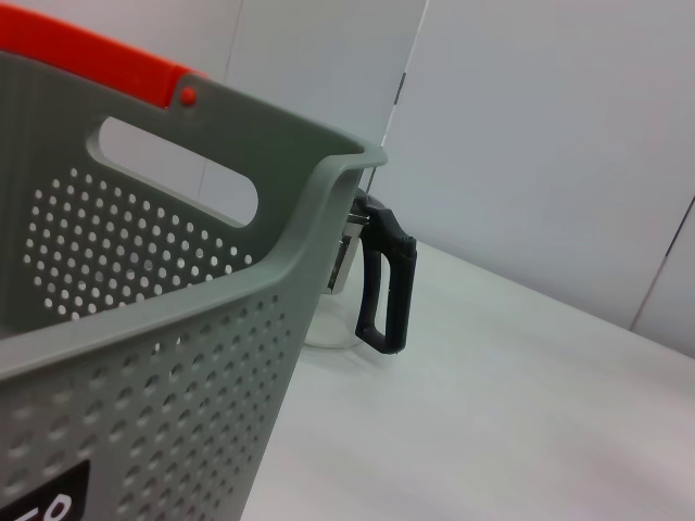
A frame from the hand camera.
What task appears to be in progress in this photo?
No specific task is evident, as the photo only shows objects resting on a white surface.
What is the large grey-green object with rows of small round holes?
It is a plastic basket with perforated sides.
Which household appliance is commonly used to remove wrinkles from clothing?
An iron
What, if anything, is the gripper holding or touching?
No gripper or held object is clearly visible.
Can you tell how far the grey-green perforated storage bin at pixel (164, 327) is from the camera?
16.4 cm
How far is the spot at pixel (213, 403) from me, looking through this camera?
22.3 cm
